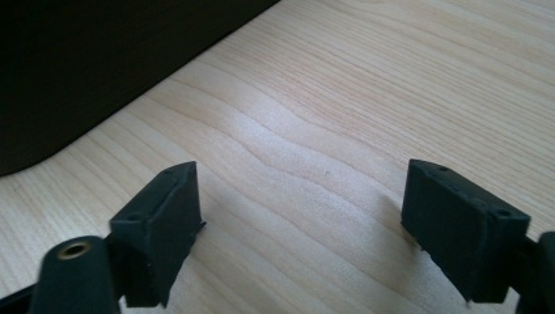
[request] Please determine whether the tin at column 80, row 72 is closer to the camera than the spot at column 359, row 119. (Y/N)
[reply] Y
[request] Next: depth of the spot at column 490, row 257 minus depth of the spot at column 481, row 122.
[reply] -6.4cm
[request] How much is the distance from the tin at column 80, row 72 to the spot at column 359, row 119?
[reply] 11.2cm
